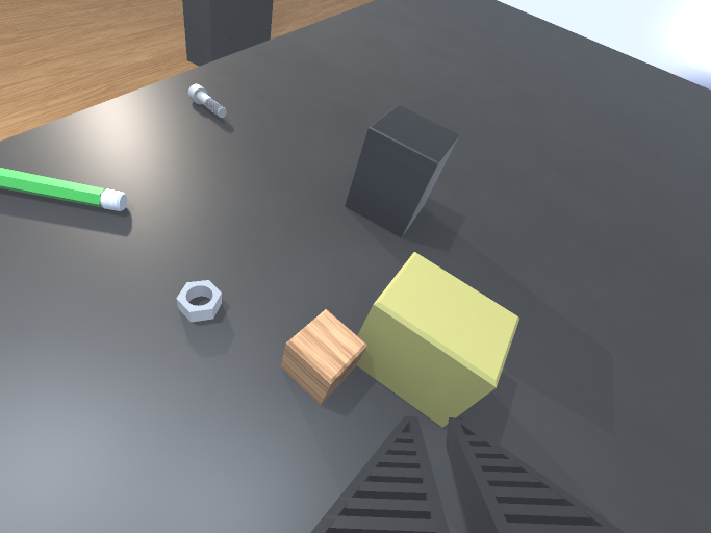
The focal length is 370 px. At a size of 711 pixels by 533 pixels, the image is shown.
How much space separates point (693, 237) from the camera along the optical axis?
34.1 cm

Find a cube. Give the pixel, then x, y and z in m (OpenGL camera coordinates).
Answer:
(322,355), at (-0.013, -0.034, -0.142)

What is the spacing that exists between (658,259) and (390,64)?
13.41 inches

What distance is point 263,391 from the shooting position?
151mm

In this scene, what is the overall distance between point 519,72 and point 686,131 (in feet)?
0.939

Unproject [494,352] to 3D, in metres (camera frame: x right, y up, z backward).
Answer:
(0.051, -0.032, -0.135)

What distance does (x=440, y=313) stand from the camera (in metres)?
0.140

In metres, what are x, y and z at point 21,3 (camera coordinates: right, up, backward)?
(-1.698, 1.335, -1.850)

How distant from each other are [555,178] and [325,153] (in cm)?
22.5

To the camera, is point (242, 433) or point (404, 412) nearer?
point (242, 433)

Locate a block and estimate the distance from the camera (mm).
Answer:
(435, 340), 131 mm

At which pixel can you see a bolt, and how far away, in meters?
(203, 99), 0.265 meters

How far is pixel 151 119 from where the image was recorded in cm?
24.8

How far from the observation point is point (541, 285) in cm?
24.0

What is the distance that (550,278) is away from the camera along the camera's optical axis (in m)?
0.247

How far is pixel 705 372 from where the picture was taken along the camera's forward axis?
0.226 metres

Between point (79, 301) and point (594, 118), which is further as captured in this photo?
point (594, 118)

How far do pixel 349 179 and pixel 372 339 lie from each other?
0.476 feet

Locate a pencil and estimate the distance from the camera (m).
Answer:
[53,187], 0.179 m

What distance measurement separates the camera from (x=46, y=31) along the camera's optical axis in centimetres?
173.9

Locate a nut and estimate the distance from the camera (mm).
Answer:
(199, 292), 169 mm

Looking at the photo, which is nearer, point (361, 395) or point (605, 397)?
point (361, 395)
